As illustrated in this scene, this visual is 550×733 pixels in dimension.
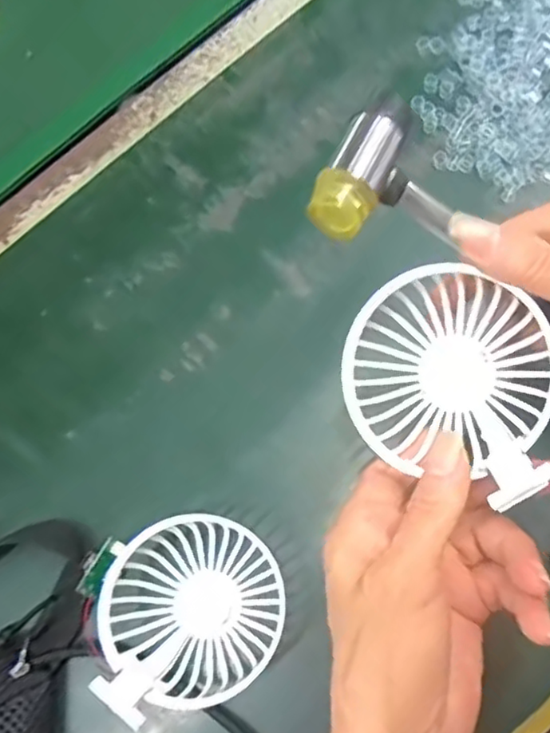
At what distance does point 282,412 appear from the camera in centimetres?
37.0

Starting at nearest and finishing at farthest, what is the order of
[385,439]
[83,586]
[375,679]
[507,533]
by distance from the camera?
[375,679] → [507,533] → [385,439] → [83,586]

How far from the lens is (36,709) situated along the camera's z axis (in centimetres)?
32.9

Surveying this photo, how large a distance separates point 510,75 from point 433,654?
0.353 meters

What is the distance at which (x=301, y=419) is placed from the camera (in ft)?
1.202

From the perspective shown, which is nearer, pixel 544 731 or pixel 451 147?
pixel 544 731

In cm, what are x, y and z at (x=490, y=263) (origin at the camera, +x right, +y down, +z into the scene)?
(8.3, -3.9, 23.9)

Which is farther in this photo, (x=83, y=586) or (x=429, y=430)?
(x=83, y=586)

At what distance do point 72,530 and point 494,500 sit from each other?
229 mm

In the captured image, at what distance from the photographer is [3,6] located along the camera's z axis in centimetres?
51.5

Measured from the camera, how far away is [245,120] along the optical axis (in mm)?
421

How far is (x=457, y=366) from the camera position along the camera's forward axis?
283 millimetres

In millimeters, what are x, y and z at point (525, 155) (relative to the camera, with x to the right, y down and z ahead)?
(155, -129, 382)

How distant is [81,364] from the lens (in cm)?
39.3

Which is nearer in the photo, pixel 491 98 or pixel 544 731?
pixel 544 731

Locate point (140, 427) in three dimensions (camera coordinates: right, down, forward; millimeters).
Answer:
(-74, 37, 378)

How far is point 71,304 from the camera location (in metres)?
0.400

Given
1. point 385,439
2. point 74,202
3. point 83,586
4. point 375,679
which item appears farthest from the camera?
point 74,202

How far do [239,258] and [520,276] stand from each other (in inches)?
7.74

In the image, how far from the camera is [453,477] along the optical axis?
0.239 m

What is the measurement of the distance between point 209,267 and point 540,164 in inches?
8.28

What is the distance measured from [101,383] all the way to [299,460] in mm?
124

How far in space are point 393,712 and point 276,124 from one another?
0.345 metres
